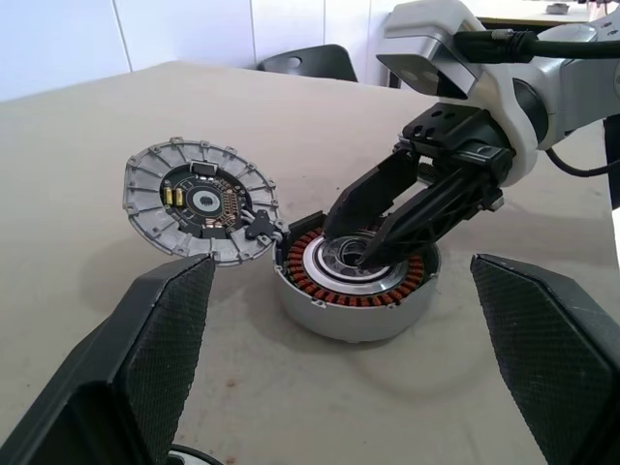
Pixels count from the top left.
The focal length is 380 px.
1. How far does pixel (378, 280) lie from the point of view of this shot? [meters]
0.201
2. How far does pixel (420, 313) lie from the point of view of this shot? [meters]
0.203
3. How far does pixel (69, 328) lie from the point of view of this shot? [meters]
0.208
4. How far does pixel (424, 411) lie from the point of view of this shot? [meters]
0.166
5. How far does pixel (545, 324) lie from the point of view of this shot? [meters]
0.071
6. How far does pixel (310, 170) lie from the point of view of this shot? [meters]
0.365
